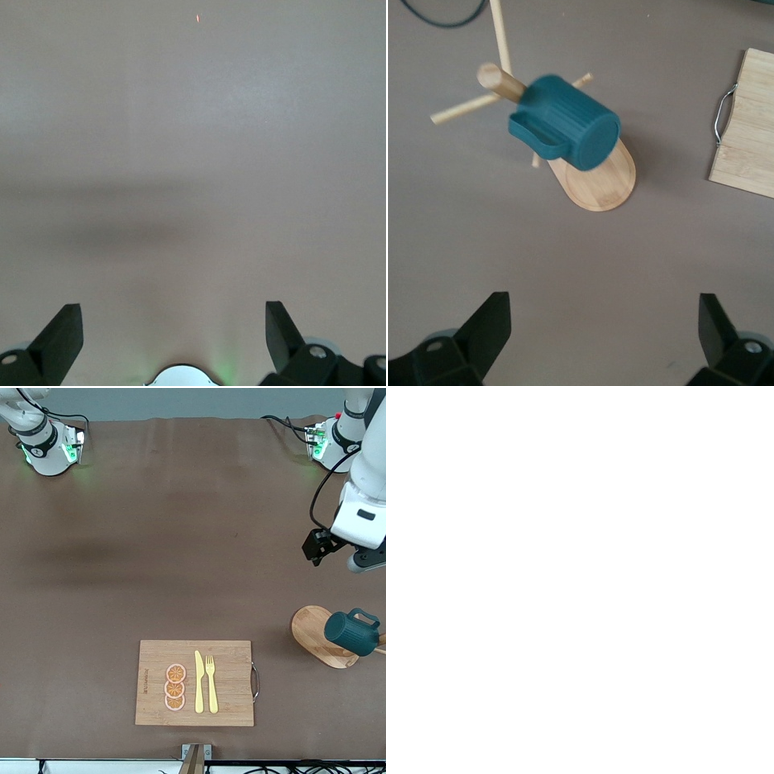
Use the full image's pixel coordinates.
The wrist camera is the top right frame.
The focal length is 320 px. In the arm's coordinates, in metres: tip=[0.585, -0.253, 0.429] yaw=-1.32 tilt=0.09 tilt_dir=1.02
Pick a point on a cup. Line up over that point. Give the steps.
Cup: at (567, 131)
Going straight down, the gripper lands at: (633, 218)
Gap right in the image ≈ -0.059 m
Gap up in the image ≈ 0.121 m
Image right, in the arm's axes = (cos(yaw), sin(yaw)) = (cos(-1.32), sin(-1.32)) = (0.248, -0.969)
Image up, in the arm's axes = (-sin(yaw), cos(yaw)) = (0.969, 0.248)
Move = gap right * image right + gap up * image up = -0.059 * (0.248, -0.969) + 0.121 * (0.969, 0.248) = (0.103, 0.087) m
New position = tip + move = (0.585, -0.253) + (0.103, 0.087) = (0.688, -0.166) m
Distance to move = sqrt(0.103^2 + 0.087^2) = 0.135 m
Lined up already (within 0.02 m)? 0.135 >= 0.02, so no
